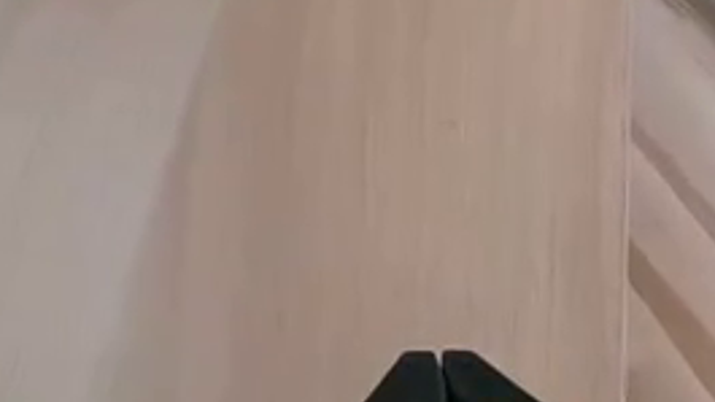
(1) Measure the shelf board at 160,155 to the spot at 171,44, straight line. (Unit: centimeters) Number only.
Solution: 3.5
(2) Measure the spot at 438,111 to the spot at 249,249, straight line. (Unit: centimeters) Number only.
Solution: 5.9
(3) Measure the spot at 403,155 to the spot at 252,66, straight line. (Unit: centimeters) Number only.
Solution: 4.6
